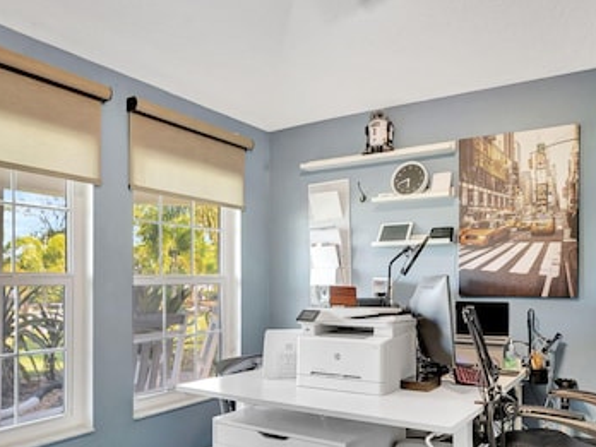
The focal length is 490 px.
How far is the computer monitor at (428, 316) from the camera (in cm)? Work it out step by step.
Endpoints: (436, 275), (448, 369)
Actual size ≈ 38.8 cm
Size in the image = sqrt((448 - 436)^2 + (369 - 275)^2) = 95 px
Depth = focal length * actual size / size in the image = 490 * 38.8 / 95 = 200.1 cm
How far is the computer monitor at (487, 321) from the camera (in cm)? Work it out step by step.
Endpoints: (455, 320), (509, 320)
Actual size ≈ 30.7 cm
Size in the image = 509 - 455 = 54 px
Depth = focal length * actual size / size in the image = 490 * 30.7 / 54 = 278.6 cm
